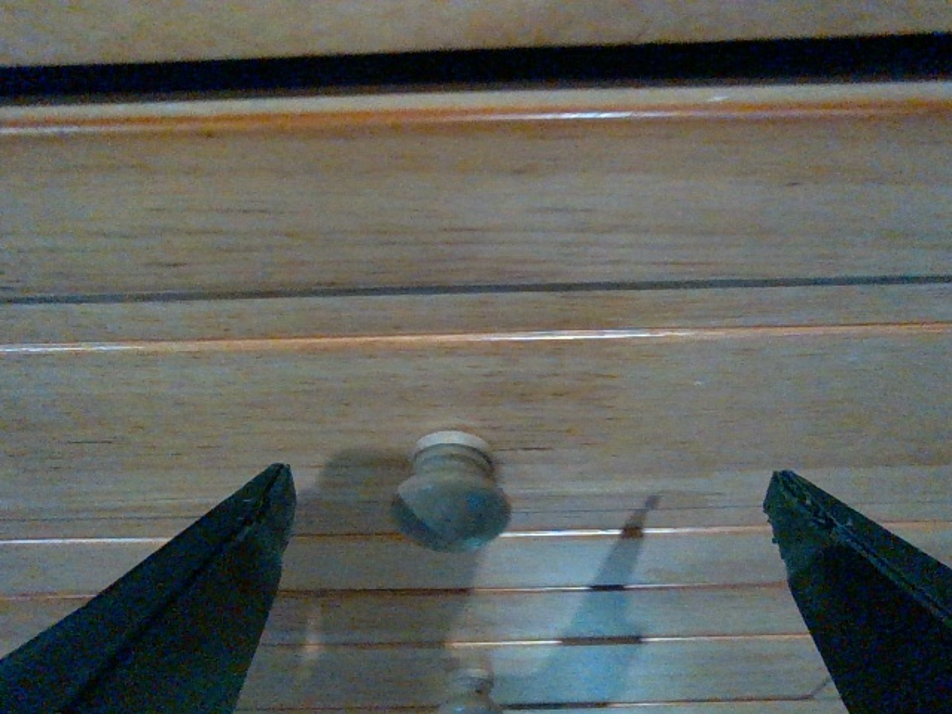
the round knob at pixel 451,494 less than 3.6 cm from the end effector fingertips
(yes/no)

Yes.

